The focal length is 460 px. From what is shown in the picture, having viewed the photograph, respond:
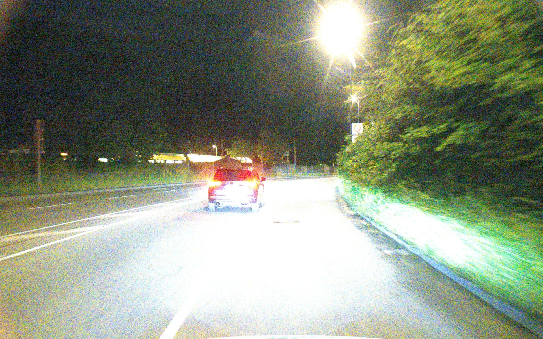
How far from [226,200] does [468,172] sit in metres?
7.83

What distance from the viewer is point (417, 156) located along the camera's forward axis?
11.1 m

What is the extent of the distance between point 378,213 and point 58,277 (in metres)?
7.10

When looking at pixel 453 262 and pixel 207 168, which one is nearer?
pixel 453 262

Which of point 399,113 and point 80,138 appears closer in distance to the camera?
point 399,113

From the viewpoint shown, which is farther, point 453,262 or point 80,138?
point 80,138

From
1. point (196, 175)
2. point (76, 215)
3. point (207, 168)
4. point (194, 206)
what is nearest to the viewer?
point (76, 215)

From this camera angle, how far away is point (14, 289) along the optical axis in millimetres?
5963

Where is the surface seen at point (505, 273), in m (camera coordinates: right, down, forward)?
(2.53, 1.11, 5.02)

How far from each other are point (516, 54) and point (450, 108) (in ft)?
8.46

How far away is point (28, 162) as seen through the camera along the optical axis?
28268mm

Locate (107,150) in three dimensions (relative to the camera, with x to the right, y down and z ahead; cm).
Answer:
(-1184, -109, 3212)

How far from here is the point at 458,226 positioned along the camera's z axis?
21.1ft

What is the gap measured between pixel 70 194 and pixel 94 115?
925 cm

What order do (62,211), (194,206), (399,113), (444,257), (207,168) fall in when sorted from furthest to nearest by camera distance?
(207,168)
(194,206)
(62,211)
(399,113)
(444,257)

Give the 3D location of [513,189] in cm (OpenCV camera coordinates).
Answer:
(415, 39, 799)

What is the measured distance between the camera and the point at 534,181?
320 inches

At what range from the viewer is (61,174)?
1160 inches

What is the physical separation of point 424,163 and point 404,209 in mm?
2359

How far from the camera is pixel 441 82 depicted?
838cm

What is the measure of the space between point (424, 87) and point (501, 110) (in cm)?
275

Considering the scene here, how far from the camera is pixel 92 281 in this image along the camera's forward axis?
6417 millimetres

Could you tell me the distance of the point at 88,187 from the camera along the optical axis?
90.1ft
